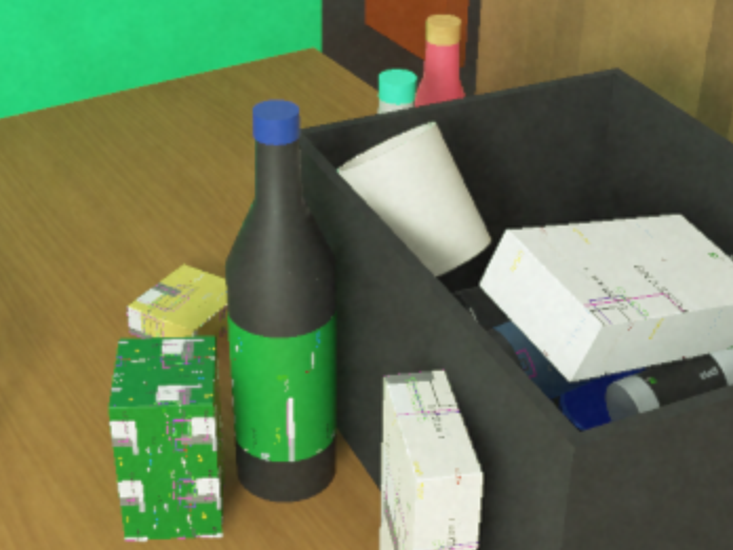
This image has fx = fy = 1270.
What distance is the mug at x=420, y=197 from the camera at?

The distance from the camera to the mug at x=420, y=197 comes out to 0.888 meters.

What is the direct line distance between the mug at x=420, y=197 and the box at x=428, y=525?

The distance of the mug at x=420, y=197 from the box at x=428, y=525 is about 0.255 meters.

From where this photo was taken, how far away is the box at x=428, y=525?

Measured from the camera, the box at x=428, y=525 is 0.727 meters away.

Of the spot at pixel x=201, y=317 and the spot at pixel x=359, y=544, which lies nearer to the camera?

Looking at the spot at pixel x=201, y=317 and the spot at pixel x=359, y=544, what sits nearer the lens is the spot at pixel x=359, y=544.

The spot at pixel x=403, y=100 is less than 2 meters from camera, true? Return a boolean.

True

